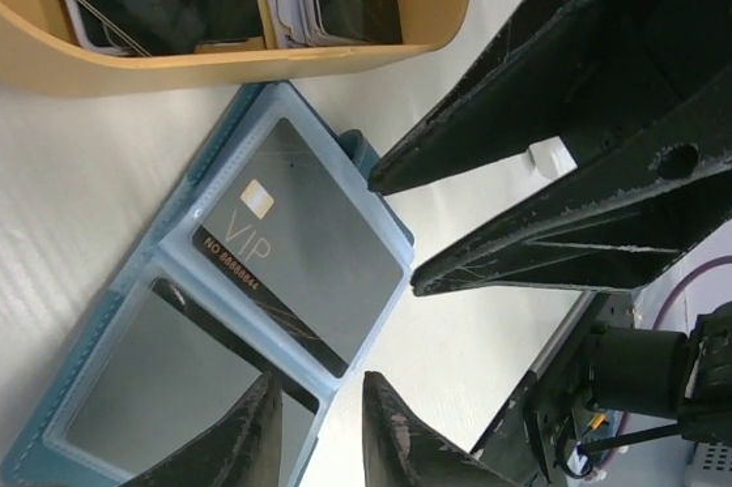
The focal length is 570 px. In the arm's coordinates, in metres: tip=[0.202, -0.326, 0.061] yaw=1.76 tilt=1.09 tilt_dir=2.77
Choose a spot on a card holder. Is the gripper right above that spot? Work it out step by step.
Card holder: at (178, 342)
Spot straight below the gripper: (217, 370)
Offset right in the image ≈ -0.014 m
Offset up in the image ≈ 0.010 m
Image right, in the arm's axes = (cos(yaw), sin(yaw)) = (cos(1.76), sin(1.76)) = (-0.188, 0.982)
Image up, in the arm's axes = (-sin(yaw), cos(yaw)) = (-0.982, -0.188)
Move = offset right × image right + offset up × image up = -0.014 × (-0.188, 0.982) + 0.010 × (-0.982, -0.188) = (-0.007, -0.016) m
Target = tip + move = (0.202, -0.326) + (-0.007, -0.016) = (0.195, -0.342) m
Length of the move = √((-0.007)² + (-0.016)²) = 0.017 m
Lined up (within 0.02 m)? 0.017 < 0.02, so yes
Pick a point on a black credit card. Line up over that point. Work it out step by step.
Black credit card: at (285, 235)
Spot straight below the gripper: (217, 370)
Offset right in the image ≈ 0.023 m
Offset up in the image ≈ 0.045 m
Image right, in the arm's axes = (cos(yaw), sin(yaw)) = (cos(1.76), sin(1.76)) = (-0.188, 0.982)
Image up, in the arm's axes = (-sin(yaw), cos(yaw)) = (-0.982, -0.188)
Move = offset right × image right + offset up × image up = 0.023 × (-0.188, 0.982) + 0.045 × (-0.982, -0.188) = (-0.049, 0.014) m
Target = tip + move = (0.202, -0.326) + (-0.049, 0.014) = (0.153, -0.312) m
Length of the move = √((-0.049)² + 0.014²) = 0.051 m
Lined up before moving (within 0.02 m)? 0.051 ≥ 0.02, so no
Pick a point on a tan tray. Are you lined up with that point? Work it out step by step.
Tan tray: at (5, 35)
Spot straight below the gripper: (217, 370)
Offset right in the image ≈ -0.069 m
Offset up in the image ≈ 0.074 m
Image right, in the arm's axes = (cos(yaw), sin(yaw)) = (cos(1.76), sin(1.76)) = (-0.188, 0.982)
Image up, in the arm's axes = (-sin(yaw), cos(yaw)) = (-0.982, -0.188)
Move = offset right × image right + offset up × image up = -0.069 × (-0.188, 0.982) + 0.074 × (-0.982, -0.188) = (-0.060, -0.082) m
Target = tip + move = (0.202, -0.326) + (-0.060, -0.082) = (0.142, -0.408) m
Length of the move = √((-0.060)² + (-0.082)²) = 0.102 m
Lined up (within 0.02 m)? 0.102 ≥ 0.02, so no
